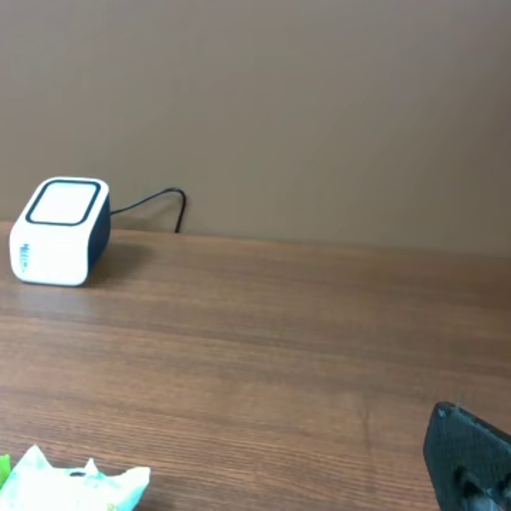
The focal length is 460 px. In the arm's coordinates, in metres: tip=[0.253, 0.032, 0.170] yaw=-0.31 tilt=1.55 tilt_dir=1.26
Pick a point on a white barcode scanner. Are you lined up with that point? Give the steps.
White barcode scanner: at (61, 227)
Spot straight below the gripper: below the image
Error right in the image ≈ -0.154 m
Error up in the image ≈ 0.382 m
Image right, in the arm's axes = (cos(yaw), sin(yaw)) = (cos(-0.31), sin(-0.31)) = (0.952, -0.305)
Image up, in the arm's axes = (-sin(yaw), cos(yaw)) = (0.305, 0.952)
Move = error right × image right + error up × image up = -0.154 × (0.952, -0.305) + 0.382 × (0.305, 0.952) = (-0.030, 0.411) m
Goal = tip + move = (0.253, 0.032) + (-0.030, 0.411) = (0.223, 0.443) m
Length of the move = √((-0.030)² + 0.411²) = 0.412 m
Lined up (within 0.02 m)? 0.412 ≥ 0.02, so no
